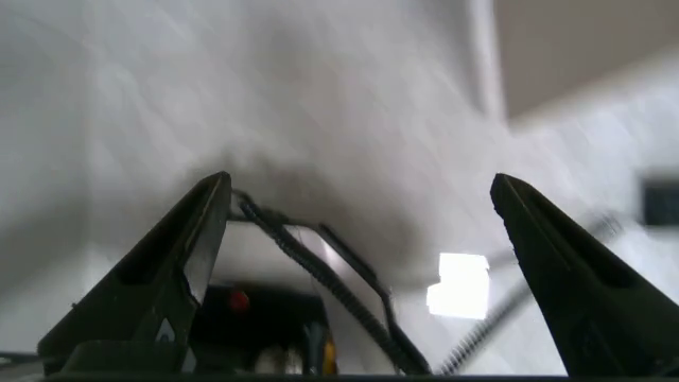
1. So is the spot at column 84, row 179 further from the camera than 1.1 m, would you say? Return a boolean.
false
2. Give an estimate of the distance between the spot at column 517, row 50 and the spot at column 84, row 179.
0.989 m
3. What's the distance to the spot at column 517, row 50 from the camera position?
0.662 m
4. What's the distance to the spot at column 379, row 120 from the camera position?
0.711 m
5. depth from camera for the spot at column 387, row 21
0.694 m
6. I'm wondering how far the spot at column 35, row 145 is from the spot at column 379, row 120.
0.740 m
